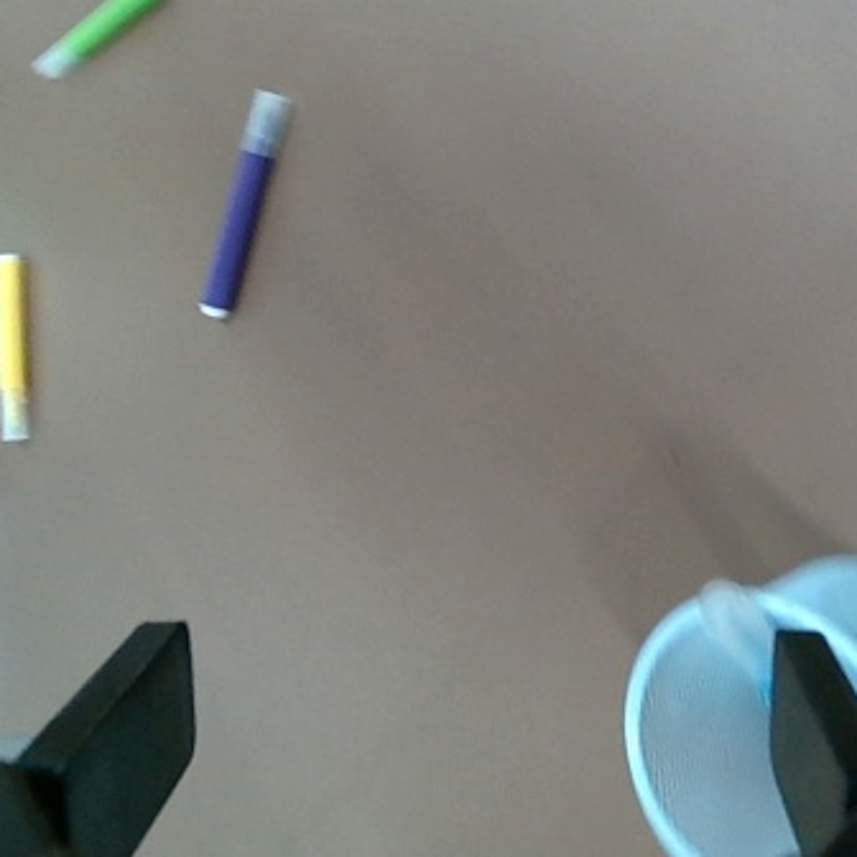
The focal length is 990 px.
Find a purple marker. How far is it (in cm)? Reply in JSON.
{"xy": [271, 110], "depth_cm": 55.3}
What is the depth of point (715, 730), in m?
0.339
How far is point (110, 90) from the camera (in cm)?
65.4
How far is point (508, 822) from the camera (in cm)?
43.6
